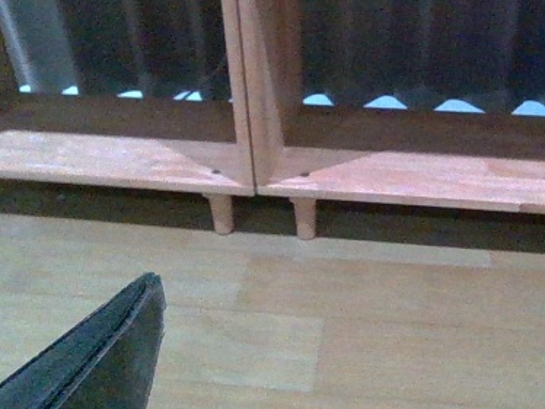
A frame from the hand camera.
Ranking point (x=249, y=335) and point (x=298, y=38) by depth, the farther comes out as point (x=298, y=38).
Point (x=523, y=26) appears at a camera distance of 968mm.
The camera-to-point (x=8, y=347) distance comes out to 845mm.
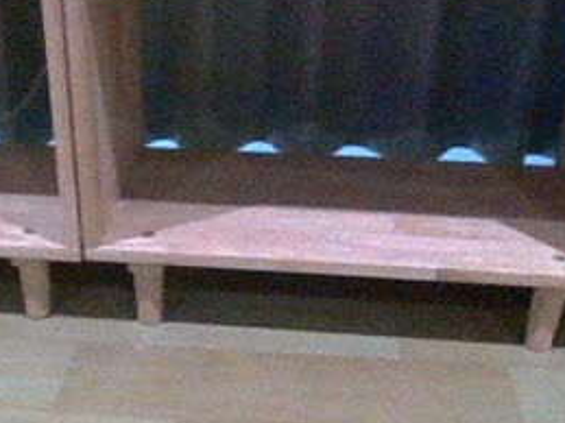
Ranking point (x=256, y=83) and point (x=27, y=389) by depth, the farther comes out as point (x=256, y=83).
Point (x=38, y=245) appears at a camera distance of 973mm.
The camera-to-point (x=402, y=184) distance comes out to 1143mm.
